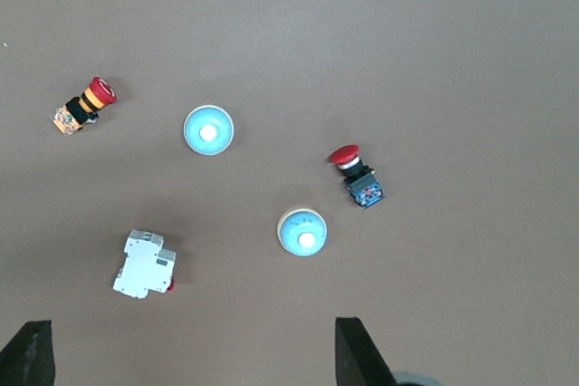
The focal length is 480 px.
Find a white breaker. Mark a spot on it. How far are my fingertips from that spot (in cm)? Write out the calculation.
Where the fingertips would meet: at (193, 328), depth ≈ 16.4 cm
White breaker: at (145, 267), depth ≈ 60.9 cm
Forward = object depth − fingertip depth = 60.9 − 16.4 = 44.5 cm
Right of the fingertips ≈ -9.0 cm
Down from the fingertips ≈ 8.5 cm
Total distance = √(forward² + right² + down²) = √(44.5² + (-9.0)² + 8.5²) = 46.2 cm
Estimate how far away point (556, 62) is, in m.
0.615
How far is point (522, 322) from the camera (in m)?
0.667
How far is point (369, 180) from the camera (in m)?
0.604
